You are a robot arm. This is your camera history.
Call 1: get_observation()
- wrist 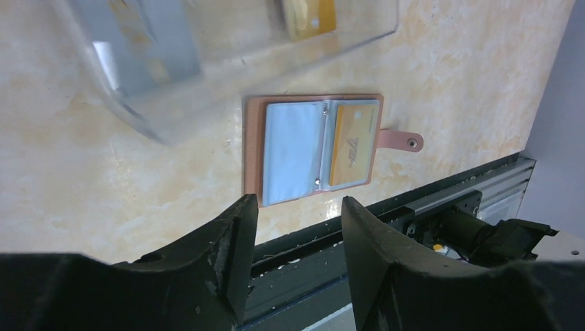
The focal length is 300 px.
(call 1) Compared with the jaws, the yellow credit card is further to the right in the image.
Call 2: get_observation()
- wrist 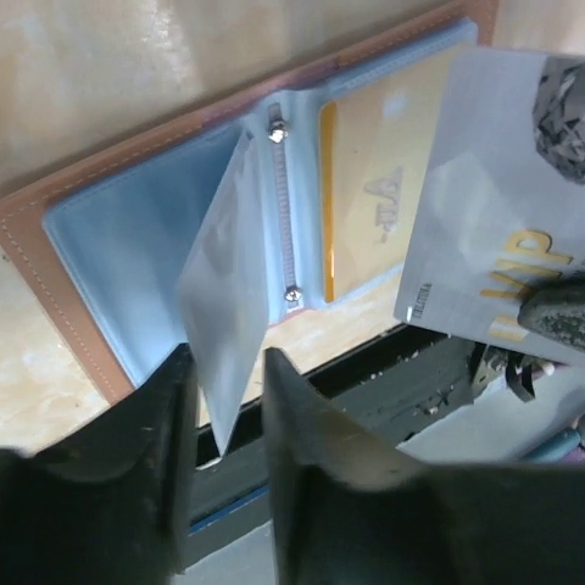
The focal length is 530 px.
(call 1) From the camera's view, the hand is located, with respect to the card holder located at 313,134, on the left.
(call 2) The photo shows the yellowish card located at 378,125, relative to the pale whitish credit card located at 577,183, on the left.
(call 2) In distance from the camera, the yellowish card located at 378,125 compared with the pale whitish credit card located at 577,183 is farther.
